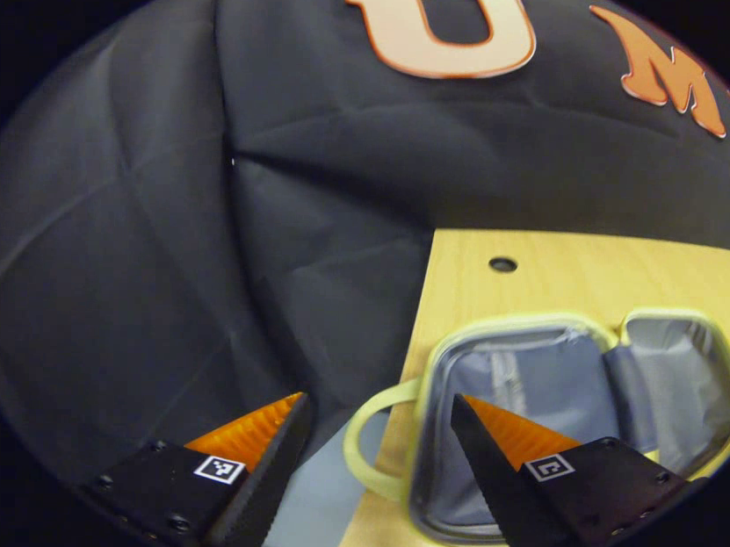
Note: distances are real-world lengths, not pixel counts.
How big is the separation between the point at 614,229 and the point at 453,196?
40.4cm

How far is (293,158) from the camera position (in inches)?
19.75

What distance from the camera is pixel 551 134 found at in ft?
1.18

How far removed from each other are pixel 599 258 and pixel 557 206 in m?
0.16

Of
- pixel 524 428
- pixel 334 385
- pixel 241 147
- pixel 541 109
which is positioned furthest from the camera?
pixel 334 385

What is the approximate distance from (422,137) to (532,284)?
35.1 centimetres

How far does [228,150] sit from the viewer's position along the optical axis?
48.8 centimetres

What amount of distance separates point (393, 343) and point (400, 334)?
0.03 m

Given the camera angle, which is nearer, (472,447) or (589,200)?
(472,447)

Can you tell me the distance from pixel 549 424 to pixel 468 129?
50.3 cm

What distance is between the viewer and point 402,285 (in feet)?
1.93

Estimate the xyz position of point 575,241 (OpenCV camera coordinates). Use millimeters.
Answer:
(470, -87, 498)

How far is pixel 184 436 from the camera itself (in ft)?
1.07

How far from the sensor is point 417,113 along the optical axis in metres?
0.40

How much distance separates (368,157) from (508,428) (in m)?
0.51

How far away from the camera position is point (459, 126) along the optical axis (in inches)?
16.04

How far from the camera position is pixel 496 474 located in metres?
0.07

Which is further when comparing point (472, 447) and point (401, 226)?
point (401, 226)

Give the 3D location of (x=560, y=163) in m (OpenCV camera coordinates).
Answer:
(0.363, -0.240, 0.398)

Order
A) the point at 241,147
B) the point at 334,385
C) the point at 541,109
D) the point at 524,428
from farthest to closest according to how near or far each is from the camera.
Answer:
the point at 334,385 → the point at 241,147 → the point at 541,109 → the point at 524,428

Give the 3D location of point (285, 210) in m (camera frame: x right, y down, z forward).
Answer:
(-0.164, -0.147, 0.547)

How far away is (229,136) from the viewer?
0.47 metres
